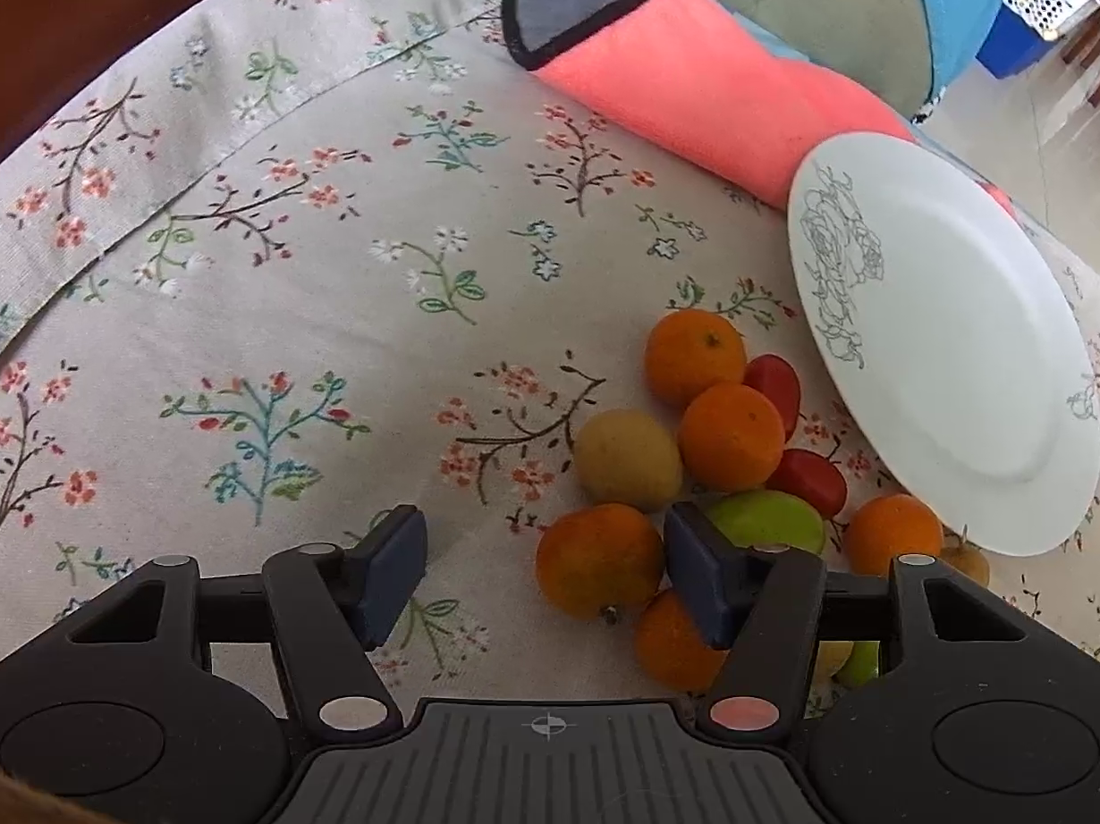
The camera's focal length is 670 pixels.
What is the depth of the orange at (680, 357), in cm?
20.8
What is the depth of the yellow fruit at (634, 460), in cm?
17.5
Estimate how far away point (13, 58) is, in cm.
14.7
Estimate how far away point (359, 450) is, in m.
0.174
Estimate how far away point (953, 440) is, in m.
0.227
